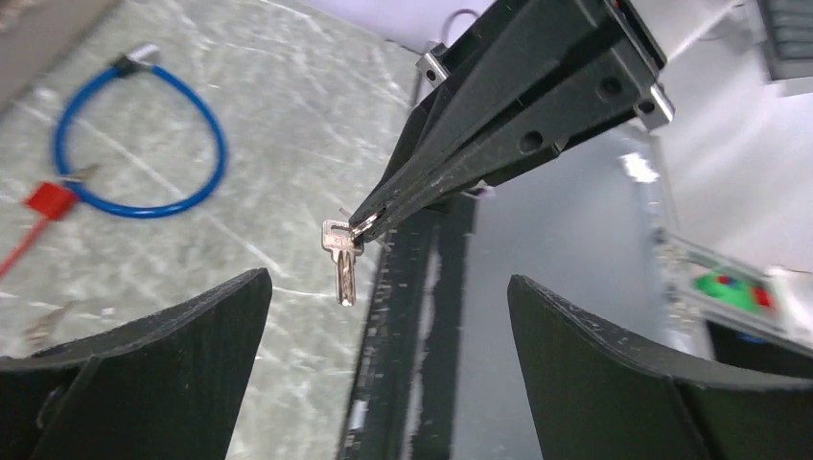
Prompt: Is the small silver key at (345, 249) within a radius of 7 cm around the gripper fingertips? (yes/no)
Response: Yes.

